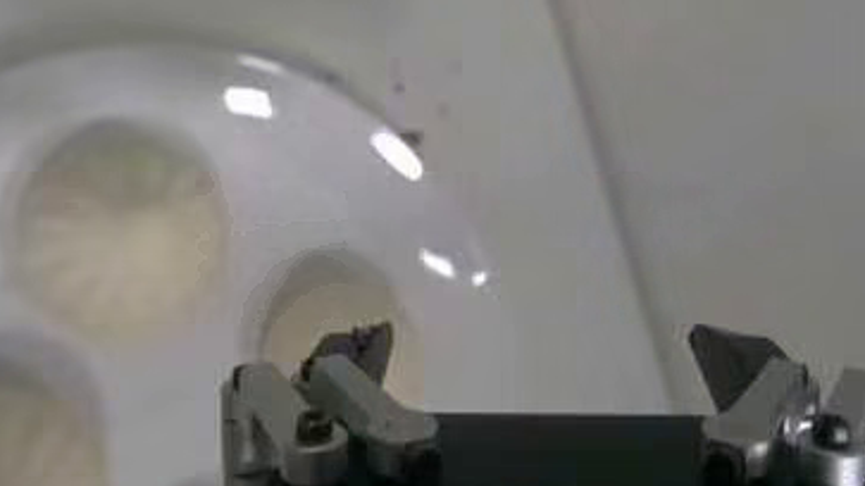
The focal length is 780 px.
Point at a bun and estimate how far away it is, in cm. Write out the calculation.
Location: (115, 222)
Edges: (32, 172), (207, 288)
Size in the image = sqrt((207 - 32)**2 + (288 - 172)**2) = 210 px
Physical size ~ 8.2 cm
Distance = focal length * physical size / size in the image = 780 * 8.2 / 210 = 30.5 cm
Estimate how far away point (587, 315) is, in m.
0.507
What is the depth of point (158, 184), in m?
0.307
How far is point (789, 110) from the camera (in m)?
0.455
